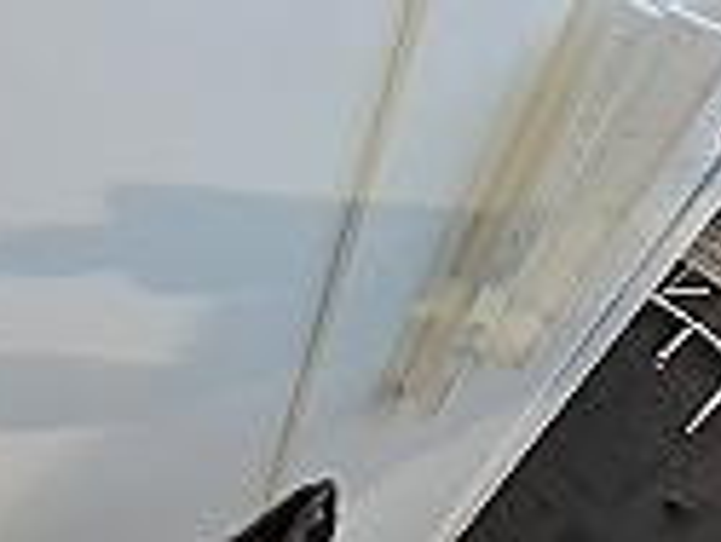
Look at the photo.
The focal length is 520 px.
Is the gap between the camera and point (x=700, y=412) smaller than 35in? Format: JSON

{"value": false}

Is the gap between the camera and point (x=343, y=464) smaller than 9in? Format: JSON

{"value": false}

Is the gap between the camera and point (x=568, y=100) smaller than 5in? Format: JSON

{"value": false}

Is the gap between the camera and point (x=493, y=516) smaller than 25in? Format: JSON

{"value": false}

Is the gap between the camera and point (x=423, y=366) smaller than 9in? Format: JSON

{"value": false}

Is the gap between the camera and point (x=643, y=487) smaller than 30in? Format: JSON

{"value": false}

